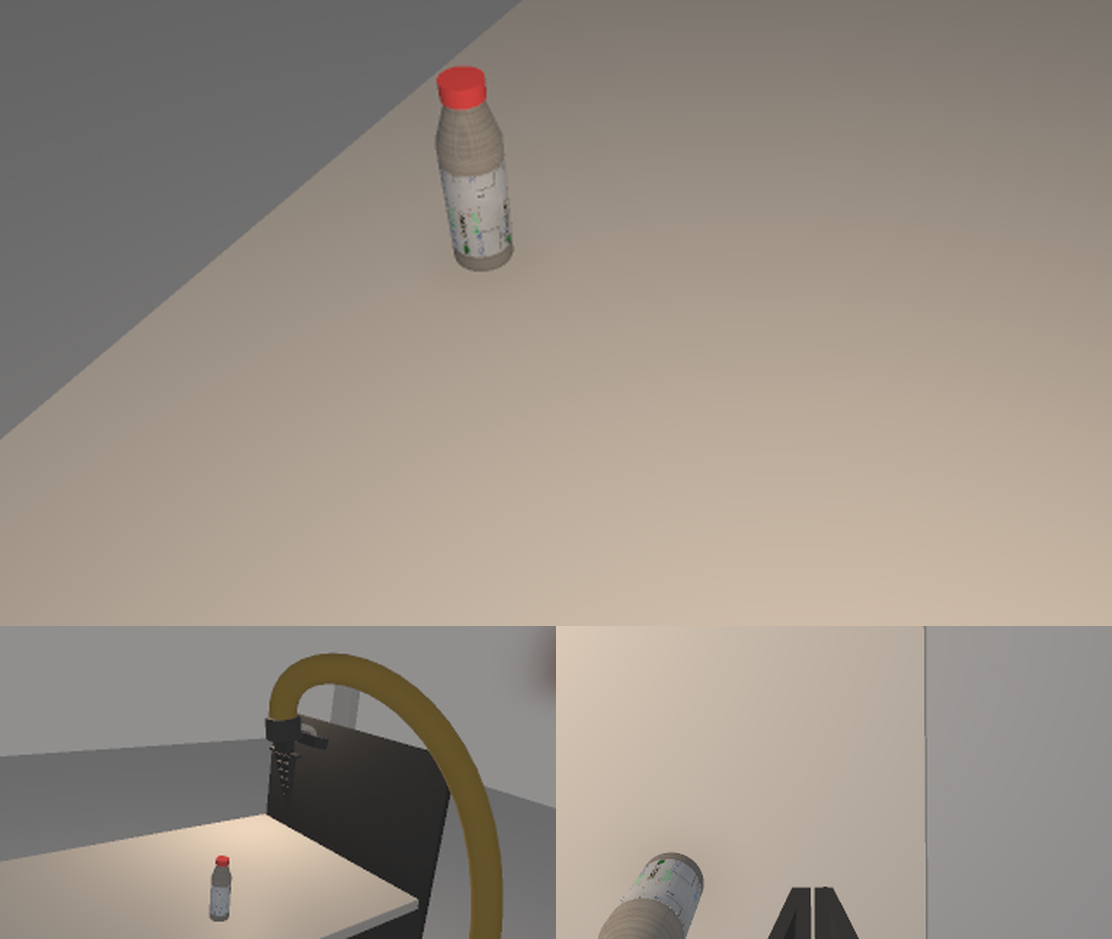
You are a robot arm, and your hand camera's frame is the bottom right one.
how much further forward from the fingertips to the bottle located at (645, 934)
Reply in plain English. The forward offset of the bottle located at (645, 934) from the gripper's fingertips along the gripper's pointing direction is 14.9 centimetres.
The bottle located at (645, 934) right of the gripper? No.
